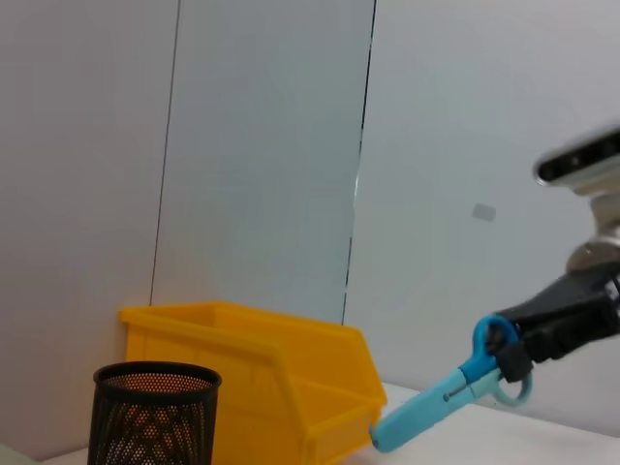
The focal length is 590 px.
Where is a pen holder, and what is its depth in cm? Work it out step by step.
Position in the image: (153, 407)
Opposite edges: (93, 411), (214, 417)
Apparent span = sqrt((214 - 93)^2 + (417 - 411)^2) = 121 px
Real span ≈ 7.4 cm
Depth = focal length * real span / apparent span = 590 * 7.4 / 121 = 36.1 cm
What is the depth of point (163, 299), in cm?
59.6
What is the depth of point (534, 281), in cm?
79.0
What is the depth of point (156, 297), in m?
0.588
